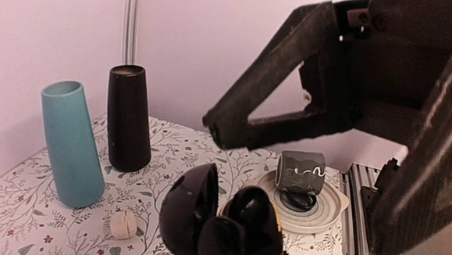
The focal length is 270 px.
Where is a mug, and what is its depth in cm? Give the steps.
Pixel: (302, 171)
Edge pixels: (276, 171), (324, 174)
Size in pixels = sqrt((324 - 276)**2 + (174 - 171)**2) = 48 px
Real size ~ 9.4 cm
Depth = focal length * real size / size in pixels = 270 * 9.4 / 48 = 52.9 cm
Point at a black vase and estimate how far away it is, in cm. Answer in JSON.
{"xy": [127, 118], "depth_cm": 48.1}
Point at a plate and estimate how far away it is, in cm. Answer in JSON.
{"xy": [332, 210], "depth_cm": 51.9}
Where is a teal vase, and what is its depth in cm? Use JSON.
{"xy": [72, 144], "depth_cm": 35.7}
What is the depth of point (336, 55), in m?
0.122
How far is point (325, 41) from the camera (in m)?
0.116
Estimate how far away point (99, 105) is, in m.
0.708
